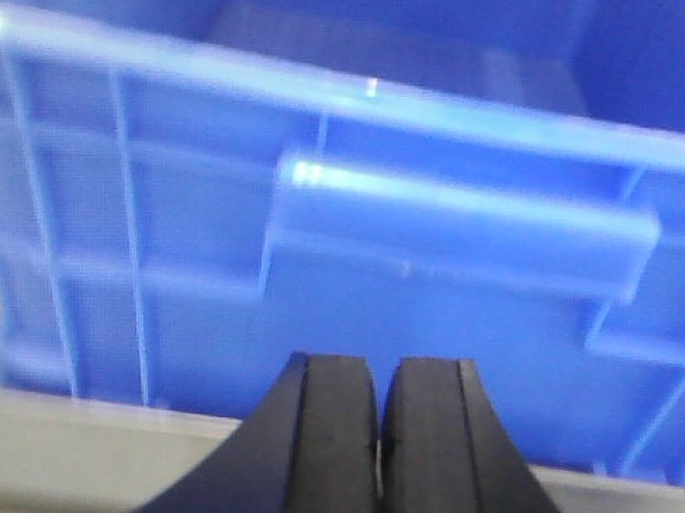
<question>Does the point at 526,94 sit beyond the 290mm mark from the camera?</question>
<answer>yes</answer>
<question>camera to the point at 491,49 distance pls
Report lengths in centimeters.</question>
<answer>It's roughly 58.5cm from the lens.</answer>
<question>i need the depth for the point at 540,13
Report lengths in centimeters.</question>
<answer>Approximately 56.4cm.</answer>
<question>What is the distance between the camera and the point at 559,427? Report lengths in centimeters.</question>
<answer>It's about 28.7cm away.</answer>
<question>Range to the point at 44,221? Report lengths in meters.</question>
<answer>0.228m.</answer>
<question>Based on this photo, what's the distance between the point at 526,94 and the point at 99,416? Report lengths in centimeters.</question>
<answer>approx 39.8cm</answer>
